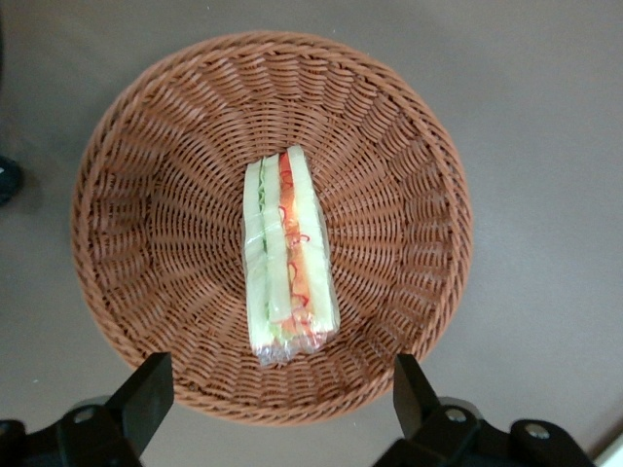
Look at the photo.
**Question:** What depth would a depth sensor at the camera report for the sandwich at (287,259) in m?
**Answer:** 0.228 m

**Question:** What depth would a depth sensor at the camera report for the surface at (603,220) in m?
**Answer:** 0.334 m

**Question:** What depth would a depth sensor at the camera report for the basket at (128,263) in m?
**Answer:** 0.303 m

**Question:** What depth would a depth sensor at the camera report for the surface at (594,224) in m?
**Answer:** 0.335 m

**Question:** What depth would a depth sensor at the camera report for the surface at (533,104) in m?
**Answer:** 0.317 m

**Question:** What depth would a depth sensor at the camera report for the surface at (69,153) in m?
**Answer:** 0.315 m

